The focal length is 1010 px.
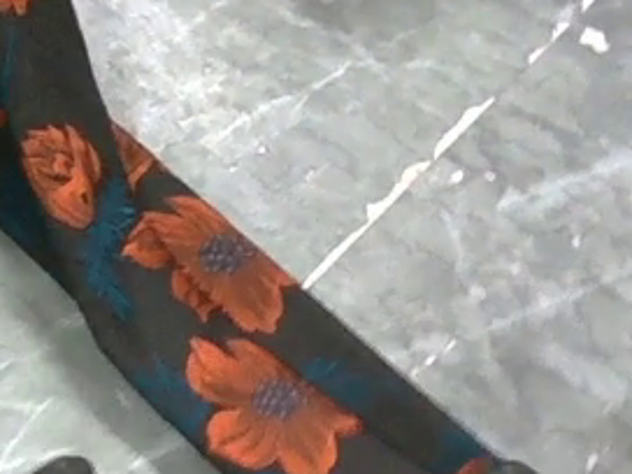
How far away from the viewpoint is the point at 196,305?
232mm

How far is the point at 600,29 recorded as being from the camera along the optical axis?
0.292 m

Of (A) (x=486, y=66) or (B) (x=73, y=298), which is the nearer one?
(B) (x=73, y=298)

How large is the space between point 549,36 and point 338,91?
0.064 metres

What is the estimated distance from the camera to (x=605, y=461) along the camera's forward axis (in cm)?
25.3

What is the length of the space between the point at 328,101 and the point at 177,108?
0.039 m

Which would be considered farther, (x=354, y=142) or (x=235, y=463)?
(x=354, y=142)

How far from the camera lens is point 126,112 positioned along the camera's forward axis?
25.6 centimetres

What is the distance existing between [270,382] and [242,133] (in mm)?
66

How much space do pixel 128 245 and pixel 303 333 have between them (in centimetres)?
4.6

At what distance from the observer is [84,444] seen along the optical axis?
0.229 m

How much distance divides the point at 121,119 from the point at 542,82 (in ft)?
0.375

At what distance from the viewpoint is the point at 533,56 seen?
0.933ft

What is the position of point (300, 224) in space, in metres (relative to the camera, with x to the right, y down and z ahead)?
(-0.004, -0.003, 0.256)

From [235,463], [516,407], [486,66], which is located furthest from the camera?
[486,66]

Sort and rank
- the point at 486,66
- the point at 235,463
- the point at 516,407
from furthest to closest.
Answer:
1. the point at 486,66
2. the point at 516,407
3. the point at 235,463

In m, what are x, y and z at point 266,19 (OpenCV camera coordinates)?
(-0.013, -0.056, 0.271)

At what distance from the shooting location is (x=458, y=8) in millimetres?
284

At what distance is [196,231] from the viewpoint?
0.245 m

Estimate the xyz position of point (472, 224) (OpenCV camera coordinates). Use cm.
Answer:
(4.1, -0.3, 26.5)

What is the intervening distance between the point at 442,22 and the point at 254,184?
7.2 cm

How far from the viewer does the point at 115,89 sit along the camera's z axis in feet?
0.842

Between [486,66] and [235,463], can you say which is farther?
[486,66]
